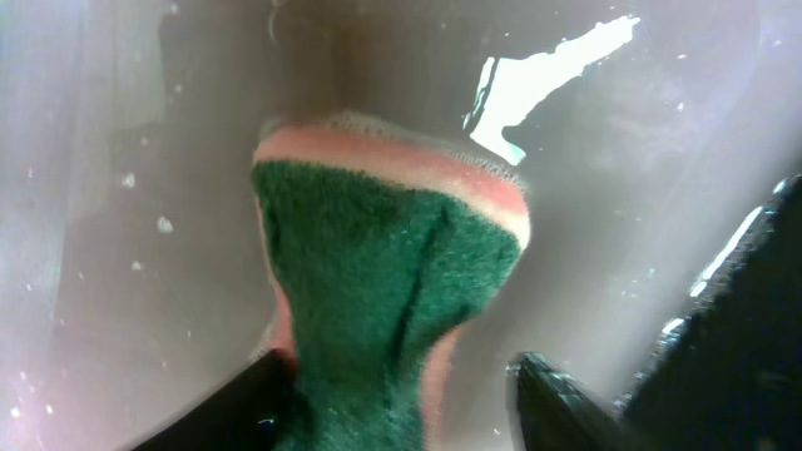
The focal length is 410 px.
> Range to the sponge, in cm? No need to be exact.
7 centimeters
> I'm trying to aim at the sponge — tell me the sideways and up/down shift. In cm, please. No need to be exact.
0 centimeters left, 3 centimeters up
